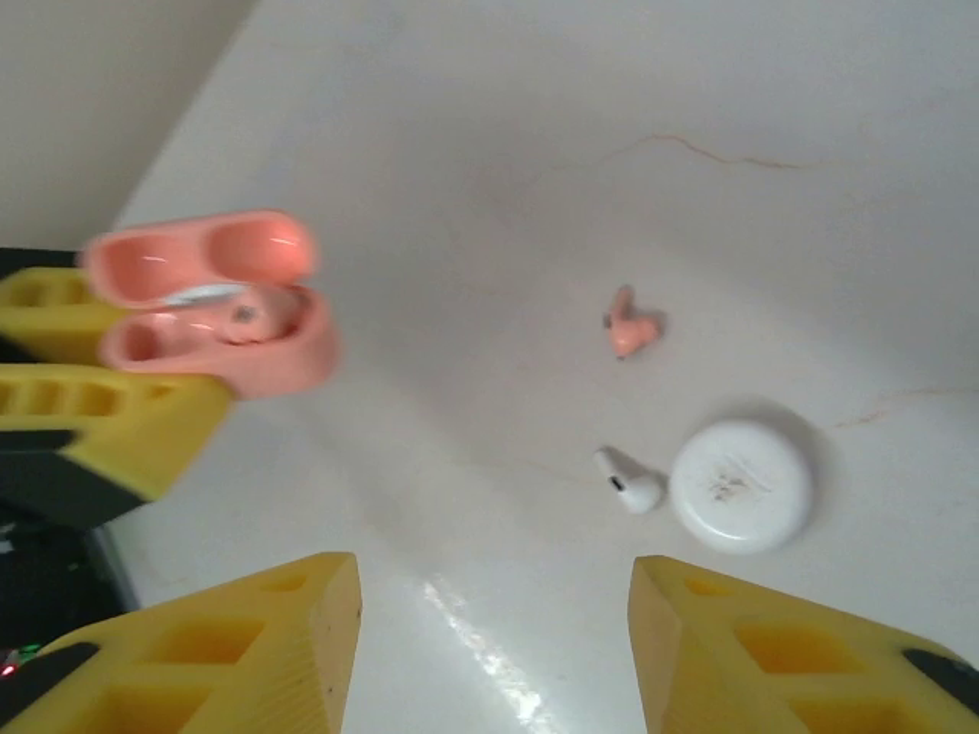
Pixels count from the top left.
Would the pink earbud seen at (630, 332) need a longer hook than the lid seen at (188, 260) to pull it in to the camera? Answer: yes
Would a person facing the camera see the lid to the right of the white earbud seen at (640, 493)? Answer: yes
Placing a thin print of this photo face up on a lightbox and looking down, which side would the lid appear on: right or left? Answer: left
If both were the same real size, which would look smaller in the photo: the white earbud seen at (640, 493) or the lid? Answer: the white earbud
